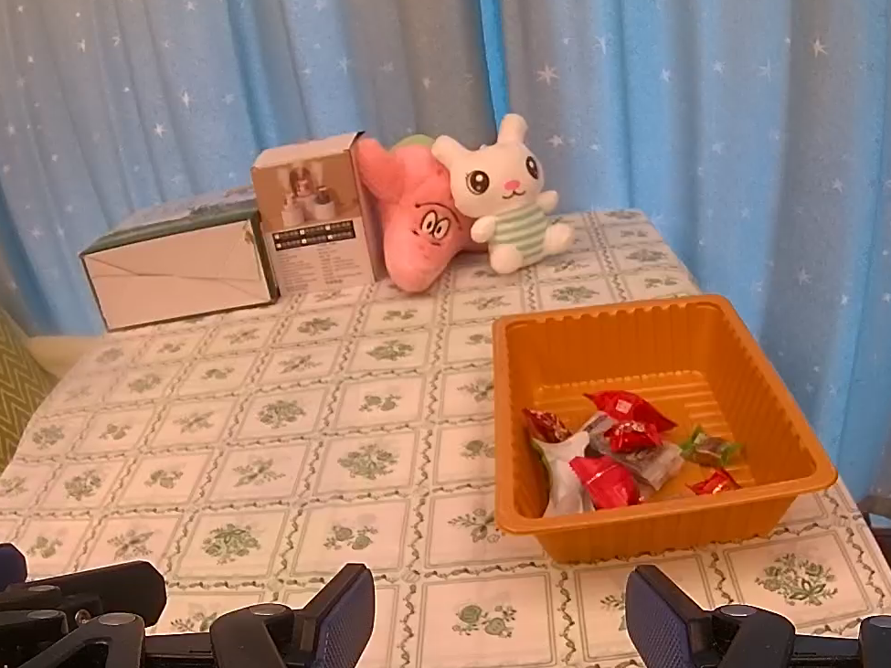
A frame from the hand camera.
### Pushing the bright red snack packet near (626, 437) leftward: does that bring it nearer the image centre?
Yes.

### Rotating the image by a half turn, which half holds the bright red snack packet near (626, 437), right or left?
Left.

